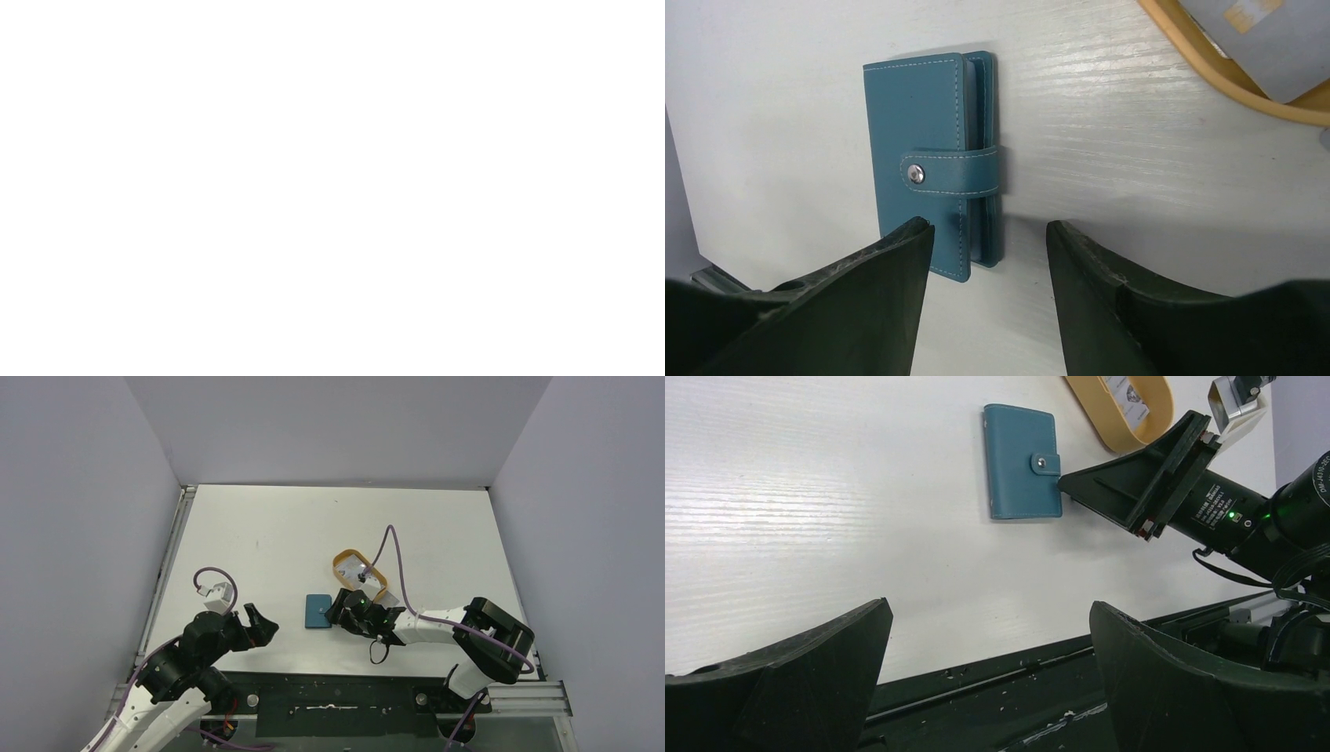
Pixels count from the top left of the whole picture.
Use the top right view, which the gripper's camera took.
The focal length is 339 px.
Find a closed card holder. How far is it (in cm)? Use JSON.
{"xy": [917, 110], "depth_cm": 15.8}
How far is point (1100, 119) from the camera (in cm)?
13.3
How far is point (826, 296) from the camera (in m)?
0.065
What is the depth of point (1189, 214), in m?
0.121
